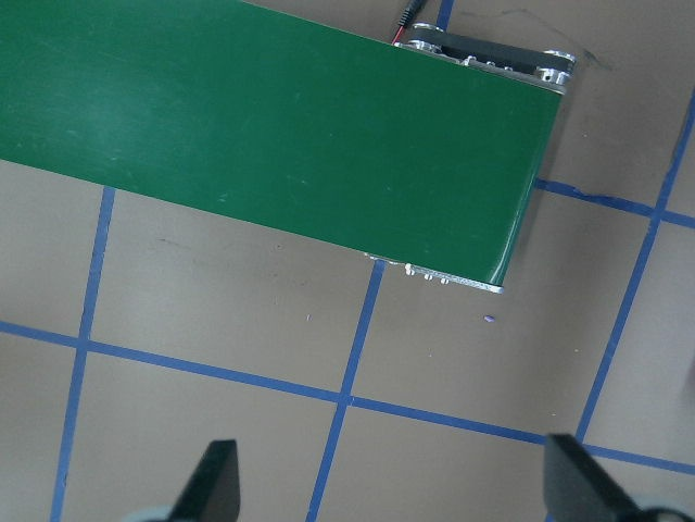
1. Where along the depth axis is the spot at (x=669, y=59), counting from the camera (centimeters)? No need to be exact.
Approximately 44 centimetres.
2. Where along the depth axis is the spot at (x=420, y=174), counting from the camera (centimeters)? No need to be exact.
Approximately 38 centimetres.
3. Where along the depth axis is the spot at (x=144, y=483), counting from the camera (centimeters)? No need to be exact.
Approximately 49 centimetres.
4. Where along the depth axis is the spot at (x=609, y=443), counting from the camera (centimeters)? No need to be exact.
Approximately 50 centimetres.
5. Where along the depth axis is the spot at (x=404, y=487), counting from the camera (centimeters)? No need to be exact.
Approximately 50 centimetres.
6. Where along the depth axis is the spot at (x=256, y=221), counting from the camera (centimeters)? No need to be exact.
Approximately 38 centimetres.
